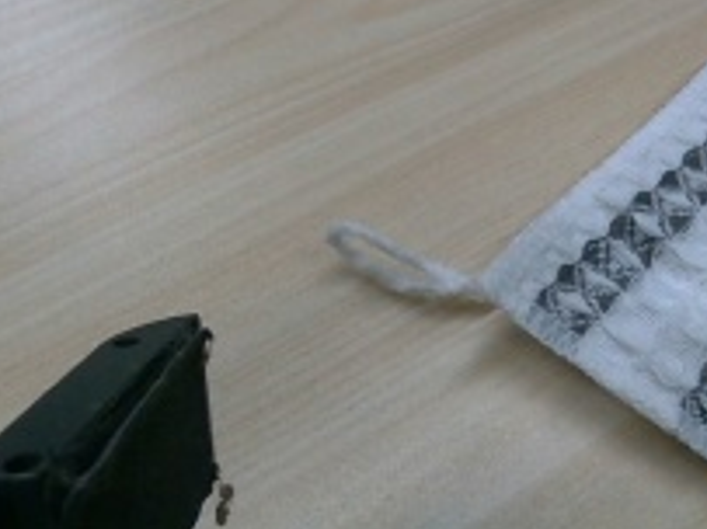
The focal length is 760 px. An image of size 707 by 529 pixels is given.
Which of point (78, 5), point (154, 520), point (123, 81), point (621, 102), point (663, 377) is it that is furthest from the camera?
point (78, 5)

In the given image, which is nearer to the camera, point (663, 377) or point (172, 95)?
point (663, 377)

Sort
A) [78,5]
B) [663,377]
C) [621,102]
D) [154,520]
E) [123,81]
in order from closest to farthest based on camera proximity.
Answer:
[154,520]
[663,377]
[621,102]
[123,81]
[78,5]

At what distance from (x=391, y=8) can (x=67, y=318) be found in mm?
119

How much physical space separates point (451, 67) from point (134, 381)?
0.454 ft

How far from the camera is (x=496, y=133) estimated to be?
180mm

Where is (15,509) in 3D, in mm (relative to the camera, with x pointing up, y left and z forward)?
(-21, 28, 65)

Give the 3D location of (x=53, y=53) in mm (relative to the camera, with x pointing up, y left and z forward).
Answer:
(56, 79, 215)

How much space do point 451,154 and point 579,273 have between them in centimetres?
4.4

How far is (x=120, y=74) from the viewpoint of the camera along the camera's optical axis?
0.680 feet

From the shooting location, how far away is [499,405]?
0.458 ft

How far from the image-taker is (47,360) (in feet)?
0.52

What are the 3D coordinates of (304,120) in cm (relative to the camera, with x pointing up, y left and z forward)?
(3.5, 1.1, 19.0)

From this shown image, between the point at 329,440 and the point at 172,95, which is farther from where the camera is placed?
the point at 172,95

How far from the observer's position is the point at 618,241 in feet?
0.52

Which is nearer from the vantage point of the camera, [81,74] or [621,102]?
[621,102]

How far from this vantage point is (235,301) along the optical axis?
0.527ft

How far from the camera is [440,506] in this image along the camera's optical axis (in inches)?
5.12

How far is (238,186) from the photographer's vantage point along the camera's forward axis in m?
0.18

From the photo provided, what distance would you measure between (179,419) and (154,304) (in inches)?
3.04

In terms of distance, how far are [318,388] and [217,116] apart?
81mm

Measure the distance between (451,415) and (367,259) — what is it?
4.0 centimetres

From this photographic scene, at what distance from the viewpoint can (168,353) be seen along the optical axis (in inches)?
3.55
